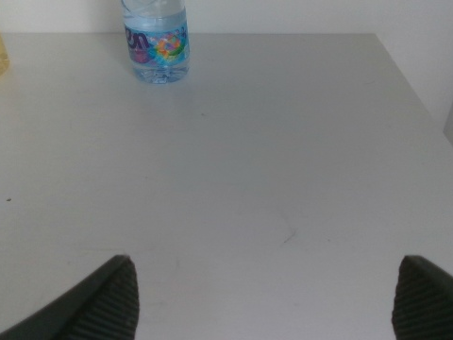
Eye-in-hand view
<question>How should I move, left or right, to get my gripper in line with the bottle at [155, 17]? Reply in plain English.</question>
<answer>The lateral correction needed for the bottle at [155, 17] is to the left.</answer>
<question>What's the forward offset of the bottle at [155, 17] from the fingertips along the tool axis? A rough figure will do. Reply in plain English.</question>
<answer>Ignoring sideways offset, the bottle at [155, 17] is ahead of the fingertips along the approach axis by 36 cm.</answer>
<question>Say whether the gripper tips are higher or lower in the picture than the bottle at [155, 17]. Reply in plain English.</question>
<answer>The gripper tips are lower in the picture.</answer>
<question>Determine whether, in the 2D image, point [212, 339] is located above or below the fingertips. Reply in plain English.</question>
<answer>Point [212, 339] appears below the fingertips in the 2D image.</answer>
